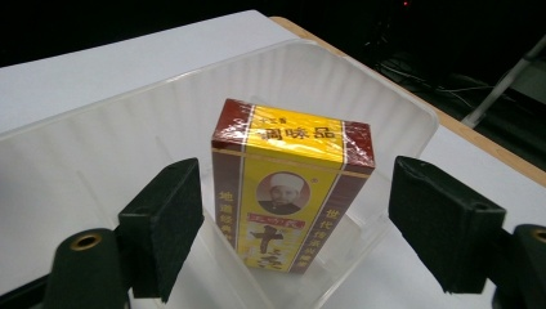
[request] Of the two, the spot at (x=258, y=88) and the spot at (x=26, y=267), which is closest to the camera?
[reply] The spot at (x=26, y=267)
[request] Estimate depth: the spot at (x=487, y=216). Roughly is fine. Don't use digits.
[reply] Six centimetres
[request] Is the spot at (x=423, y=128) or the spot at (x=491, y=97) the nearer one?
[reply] The spot at (x=423, y=128)
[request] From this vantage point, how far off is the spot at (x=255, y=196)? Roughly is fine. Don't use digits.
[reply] Twelve centimetres
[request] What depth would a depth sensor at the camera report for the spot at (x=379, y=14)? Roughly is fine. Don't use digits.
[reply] One hundred forty-six centimetres
